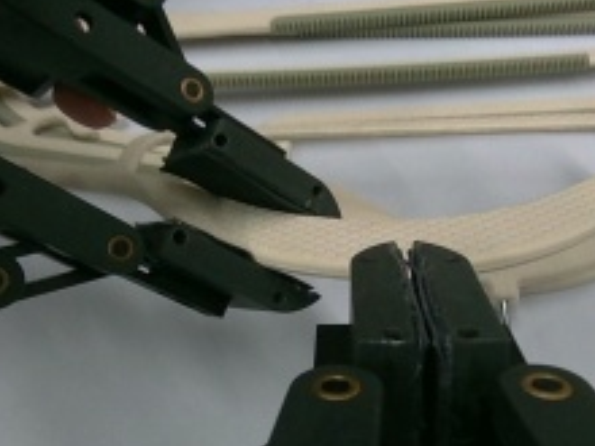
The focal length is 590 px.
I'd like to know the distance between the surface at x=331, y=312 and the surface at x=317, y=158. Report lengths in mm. Roughly 60 mm
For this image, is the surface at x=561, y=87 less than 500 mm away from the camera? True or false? True
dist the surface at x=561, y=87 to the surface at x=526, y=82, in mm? Roughly 13 mm
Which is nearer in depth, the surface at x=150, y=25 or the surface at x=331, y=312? The surface at x=150, y=25
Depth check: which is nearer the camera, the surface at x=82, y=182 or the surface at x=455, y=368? The surface at x=455, y=368
